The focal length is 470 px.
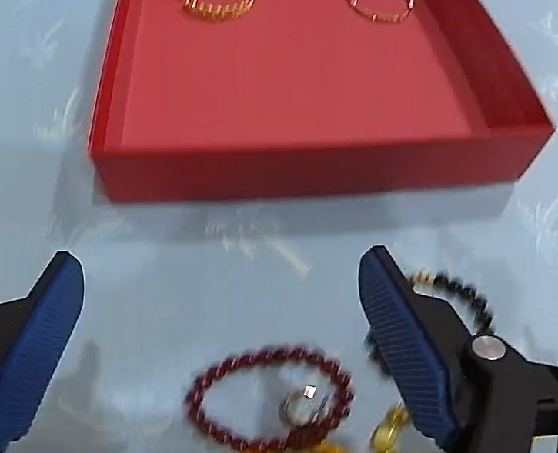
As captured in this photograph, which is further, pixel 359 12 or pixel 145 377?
pixel 359 12

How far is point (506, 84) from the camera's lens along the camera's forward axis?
26.1cm

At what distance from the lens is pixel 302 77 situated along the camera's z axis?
0.29 metres

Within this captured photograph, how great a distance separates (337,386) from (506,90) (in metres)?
0.20

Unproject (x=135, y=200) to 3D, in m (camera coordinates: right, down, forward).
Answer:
(-0.073, -0.012, 0.234)

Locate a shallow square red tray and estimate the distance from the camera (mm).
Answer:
(322, 160), 217 mm

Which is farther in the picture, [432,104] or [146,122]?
[432,104]

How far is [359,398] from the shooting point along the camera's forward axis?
205 mm

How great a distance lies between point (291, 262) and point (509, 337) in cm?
12.2

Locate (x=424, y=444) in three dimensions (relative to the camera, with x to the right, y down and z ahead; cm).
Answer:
(6.9, 10.3, 19.7)

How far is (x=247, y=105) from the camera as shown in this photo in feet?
0.91

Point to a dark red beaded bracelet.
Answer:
(268, 396)

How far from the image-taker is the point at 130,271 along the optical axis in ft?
0.73

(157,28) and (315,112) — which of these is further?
(157,28)

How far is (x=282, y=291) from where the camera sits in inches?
8.91

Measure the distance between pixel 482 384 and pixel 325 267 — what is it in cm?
15.8

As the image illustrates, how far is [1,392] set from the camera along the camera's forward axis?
0.220 feet

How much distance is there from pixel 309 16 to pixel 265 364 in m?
0.24

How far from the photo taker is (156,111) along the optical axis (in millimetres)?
268
